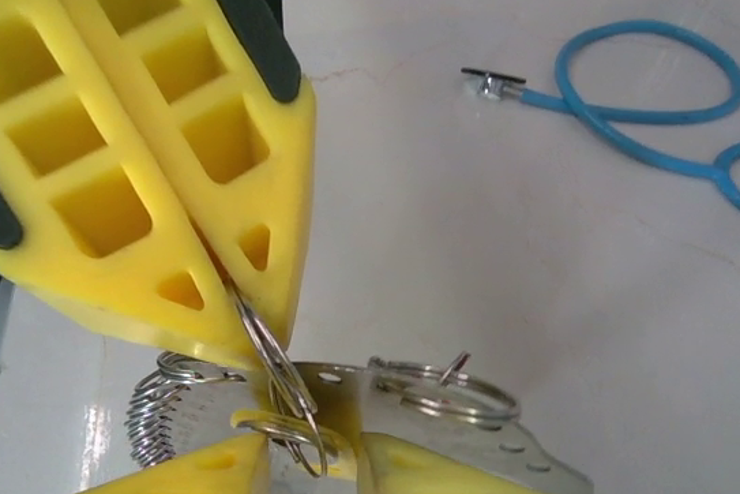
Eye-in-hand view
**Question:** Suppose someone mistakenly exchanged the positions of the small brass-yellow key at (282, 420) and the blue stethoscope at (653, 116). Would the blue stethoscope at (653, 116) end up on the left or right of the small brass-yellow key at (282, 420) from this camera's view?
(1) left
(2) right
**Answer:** (1) left

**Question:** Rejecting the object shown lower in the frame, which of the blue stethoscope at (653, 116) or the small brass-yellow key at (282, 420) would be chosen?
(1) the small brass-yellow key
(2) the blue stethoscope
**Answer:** (2) the blue stethoscope

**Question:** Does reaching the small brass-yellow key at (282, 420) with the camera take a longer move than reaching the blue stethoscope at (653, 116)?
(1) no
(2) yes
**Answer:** (1) no

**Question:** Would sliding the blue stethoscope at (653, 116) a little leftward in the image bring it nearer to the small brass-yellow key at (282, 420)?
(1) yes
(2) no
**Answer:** (1) yes

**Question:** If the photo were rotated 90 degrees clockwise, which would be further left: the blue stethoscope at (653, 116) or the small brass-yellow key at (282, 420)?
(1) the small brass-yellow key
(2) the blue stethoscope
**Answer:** (1) the small brass-yellow key

